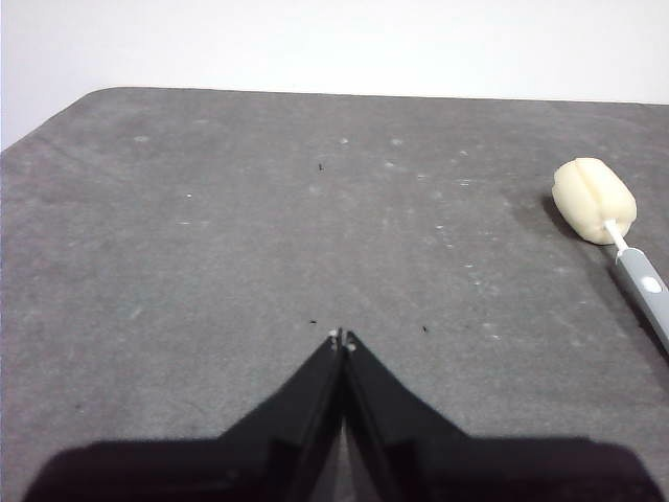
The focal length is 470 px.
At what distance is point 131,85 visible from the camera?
2.359 feet

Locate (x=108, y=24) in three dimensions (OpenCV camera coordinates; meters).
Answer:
(-0.330, -0.321, 0.673)

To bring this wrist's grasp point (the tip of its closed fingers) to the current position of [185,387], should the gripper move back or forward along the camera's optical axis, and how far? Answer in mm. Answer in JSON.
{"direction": "forward", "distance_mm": 137}

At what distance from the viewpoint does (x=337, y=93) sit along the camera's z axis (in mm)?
728

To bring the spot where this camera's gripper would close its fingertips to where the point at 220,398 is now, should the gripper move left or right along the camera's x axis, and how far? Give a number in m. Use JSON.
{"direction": "left", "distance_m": 0.066}

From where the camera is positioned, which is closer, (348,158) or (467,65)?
(348,158)

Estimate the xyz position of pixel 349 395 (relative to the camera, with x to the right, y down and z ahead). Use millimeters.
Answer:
(2, 33, 108)

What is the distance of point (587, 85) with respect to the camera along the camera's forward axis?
73.1 centimetres

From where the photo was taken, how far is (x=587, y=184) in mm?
400

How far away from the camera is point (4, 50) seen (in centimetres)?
68.4

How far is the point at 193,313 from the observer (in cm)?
30.9

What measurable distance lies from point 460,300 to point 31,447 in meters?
0.26

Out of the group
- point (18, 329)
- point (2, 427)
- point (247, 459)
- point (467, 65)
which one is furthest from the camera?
point (467, 65)

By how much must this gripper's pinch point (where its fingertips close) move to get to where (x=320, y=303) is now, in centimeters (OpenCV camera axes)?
(-1.6, 0.6, 19.8)

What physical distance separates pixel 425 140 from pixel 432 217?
189mm

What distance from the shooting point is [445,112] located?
0.68 meters

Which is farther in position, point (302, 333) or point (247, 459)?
point (302, 333)

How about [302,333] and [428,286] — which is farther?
[428,286]

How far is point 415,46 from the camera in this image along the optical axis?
69.6 centimetres

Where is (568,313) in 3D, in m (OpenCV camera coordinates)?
(0.154, 0.042, 0.325)

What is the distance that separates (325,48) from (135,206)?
1.338 feet

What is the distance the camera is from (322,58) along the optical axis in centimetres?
70.3

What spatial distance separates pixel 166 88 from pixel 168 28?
0.08 meters

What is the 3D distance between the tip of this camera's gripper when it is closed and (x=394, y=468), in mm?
55

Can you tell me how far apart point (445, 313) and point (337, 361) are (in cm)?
22.0

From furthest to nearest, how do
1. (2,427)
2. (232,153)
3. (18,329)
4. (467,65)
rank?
(467,65) → (232,153) → (18,329) → (2,427)

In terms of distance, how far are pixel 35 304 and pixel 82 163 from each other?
227mm
